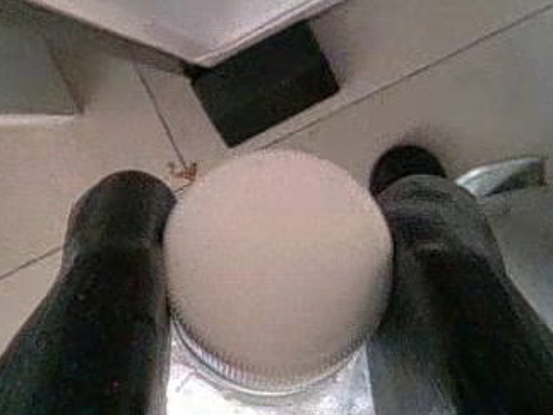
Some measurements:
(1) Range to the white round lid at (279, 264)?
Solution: about 83 mm
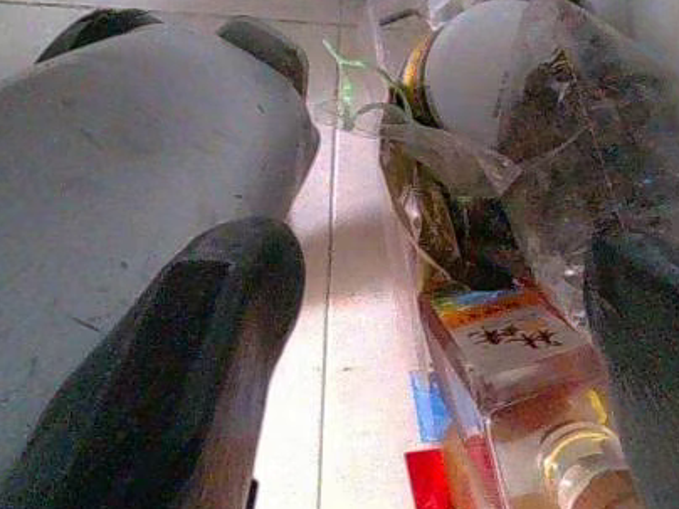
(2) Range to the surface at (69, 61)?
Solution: about 144 mm
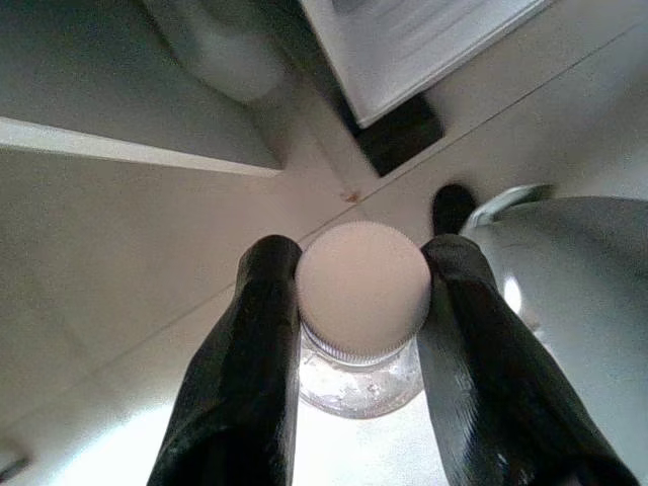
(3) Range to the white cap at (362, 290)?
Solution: about 82 mm
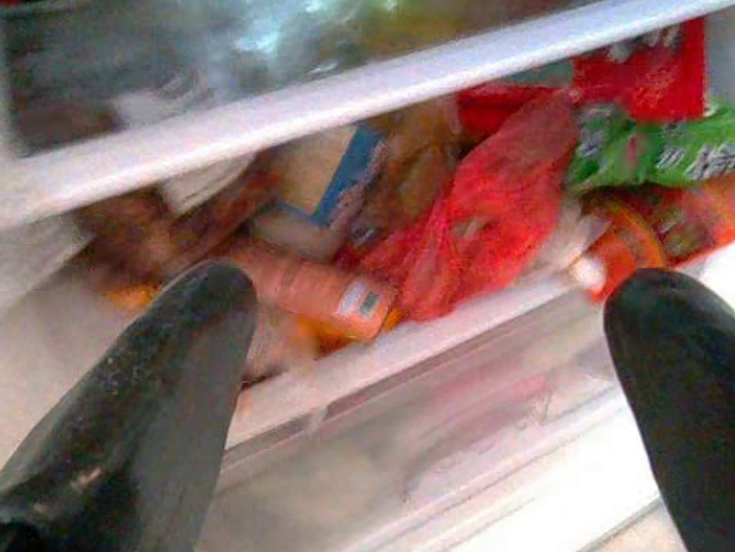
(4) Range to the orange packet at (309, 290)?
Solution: about 414 mm
